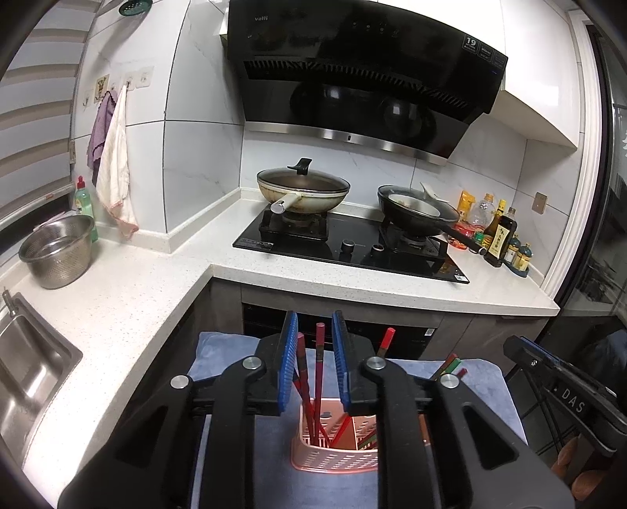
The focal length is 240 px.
- Can you tell how far the L-shaped white counter at (x=129, y=297) is from the camera? (Unit: cm) Roughly is fine.
= 40
- What's the depth of the pink perforated utensil basket at (x=333, y=456) in this frame? (Unit: cm) Roughly is fine.
= 19
- The spot at (x=245, y=208) or the lidded wok at (x=301, y=188), which one's closer?
= lidded wok at (x=301, y=188)
- which one closer to camera, the spot at (x=367, y=139) or the black hob at (x=352, y=246)?
= black hob at (x=352, y=246)
